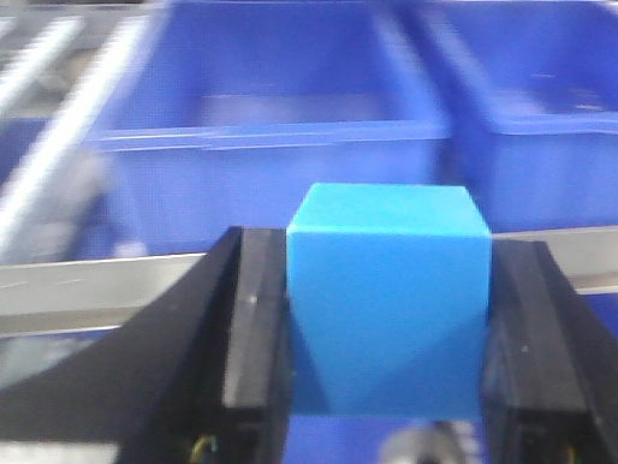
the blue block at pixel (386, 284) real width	0.034 meters
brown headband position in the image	not found
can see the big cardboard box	false
